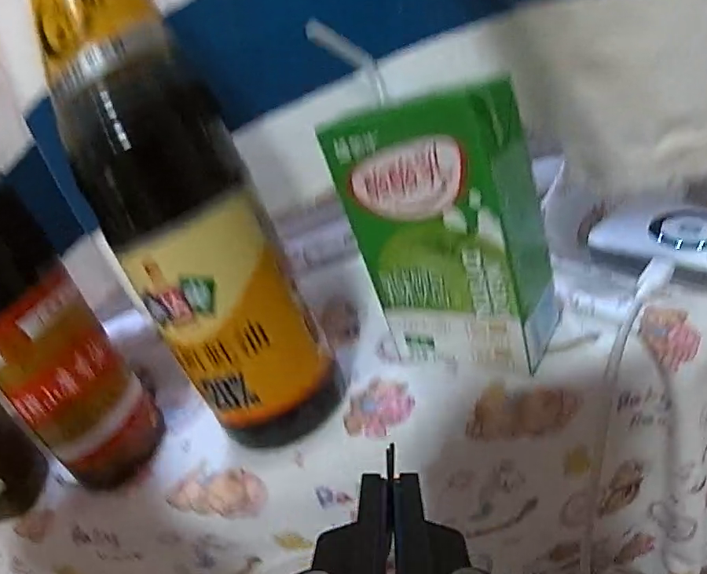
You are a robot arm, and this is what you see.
Input: Is the surface at (60, 133) or the surface at (287, 418) the nearer one?
Output: The surface at (60, 133) sits closer.
Input: Range to the surface at (463, 225)?
Output: Around 6 in.
Input: Between the surface at (397, 238) and the surface at (598, 31), which is at greater depth?
Output: The surface at (397, 238) is deeper.
Input: Estimate the distance from the camera to the surface at (184, 557).
Output: The camera is 7 in from the surface at (184, 557).
Input: how far the surface at (128, 268) from the surface at (463, 225)
Output: Estimated: 5 in.
